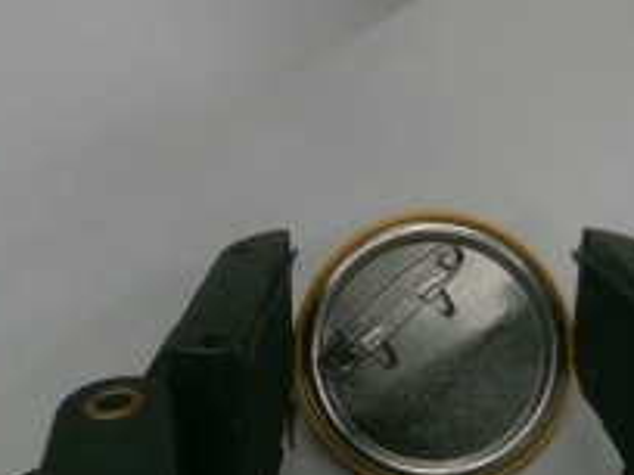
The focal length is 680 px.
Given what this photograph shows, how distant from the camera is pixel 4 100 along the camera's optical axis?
14.9cm

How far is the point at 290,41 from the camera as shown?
0.15 metres

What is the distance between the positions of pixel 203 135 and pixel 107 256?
3.2cm

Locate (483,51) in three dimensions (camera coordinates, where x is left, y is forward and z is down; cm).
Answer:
(-3.7, 14.7, -4.1)

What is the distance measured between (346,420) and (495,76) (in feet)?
0.28

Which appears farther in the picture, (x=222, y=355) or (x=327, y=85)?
(x=327, y=85)

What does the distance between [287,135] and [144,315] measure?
4.6 cm

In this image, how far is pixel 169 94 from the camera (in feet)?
0.48

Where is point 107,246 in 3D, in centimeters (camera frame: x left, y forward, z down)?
(3.9, 13.1, 0.2)

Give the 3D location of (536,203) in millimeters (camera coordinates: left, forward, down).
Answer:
(-43, 130, -7)

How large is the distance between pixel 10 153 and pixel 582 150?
117 mm

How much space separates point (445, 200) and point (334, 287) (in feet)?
0.14

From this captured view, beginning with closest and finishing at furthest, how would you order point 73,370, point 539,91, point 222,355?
point 222,355
point 73,370
point 539,91

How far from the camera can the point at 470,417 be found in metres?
0.09

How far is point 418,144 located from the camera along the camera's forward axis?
137 mm

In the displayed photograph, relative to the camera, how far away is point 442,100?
0.14 metres

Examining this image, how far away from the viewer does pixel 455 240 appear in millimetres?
98

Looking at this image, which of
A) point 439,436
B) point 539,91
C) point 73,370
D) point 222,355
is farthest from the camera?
point 539,91

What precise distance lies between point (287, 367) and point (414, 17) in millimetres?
96

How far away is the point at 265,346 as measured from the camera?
7.8 cm

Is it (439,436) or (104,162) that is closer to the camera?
(439,436)

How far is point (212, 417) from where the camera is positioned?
7.0 centimetres

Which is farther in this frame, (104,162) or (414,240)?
(104,162)
